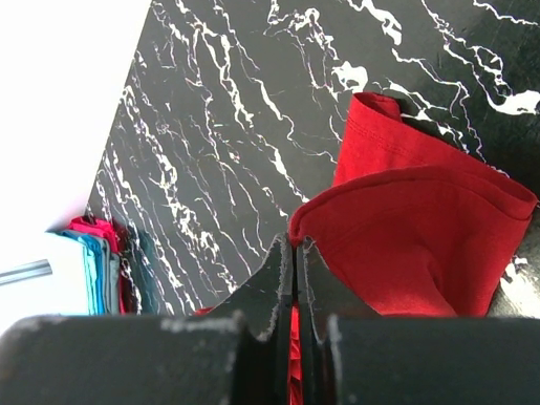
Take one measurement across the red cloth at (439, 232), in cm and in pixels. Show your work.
Actual span ≈ 15.4 cm
Endpoints: (334, 179), (505, 266)
Span in pixels = √((505 − 334)² + (266 − 179)²) = 192 px
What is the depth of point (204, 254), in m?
0.568
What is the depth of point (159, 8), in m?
0.572
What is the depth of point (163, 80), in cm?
59.0
